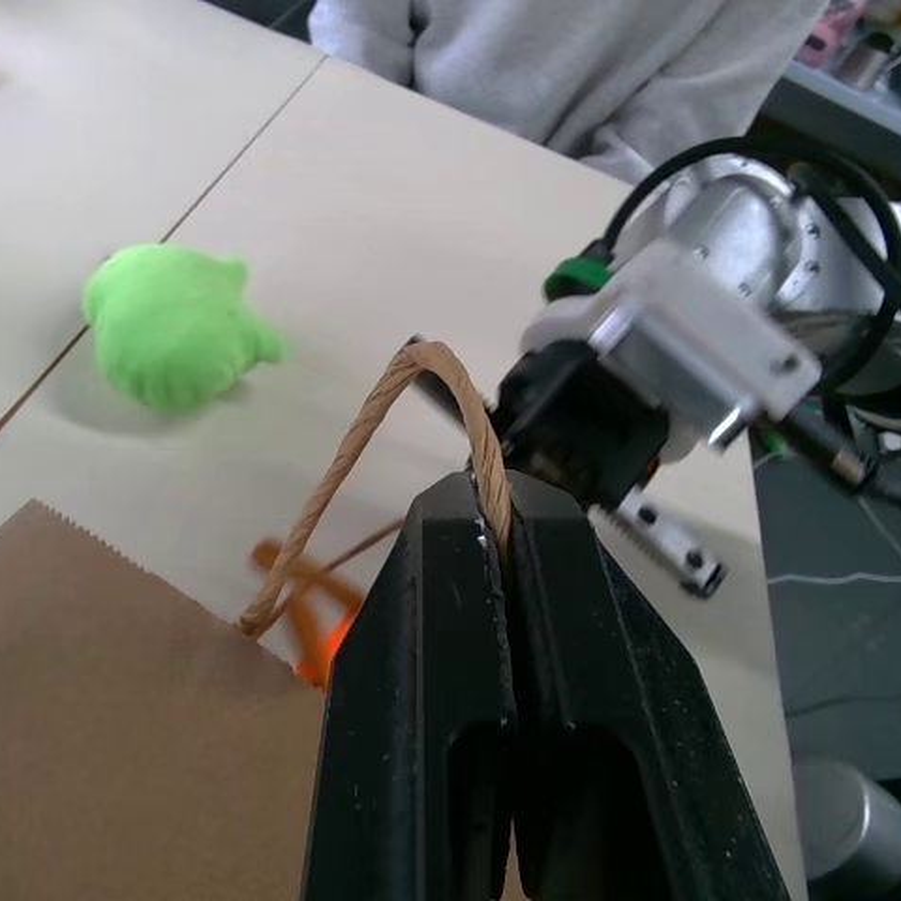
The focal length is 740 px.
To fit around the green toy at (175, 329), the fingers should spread 3.0 in.
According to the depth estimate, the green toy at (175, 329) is 12.7 in from the camera.
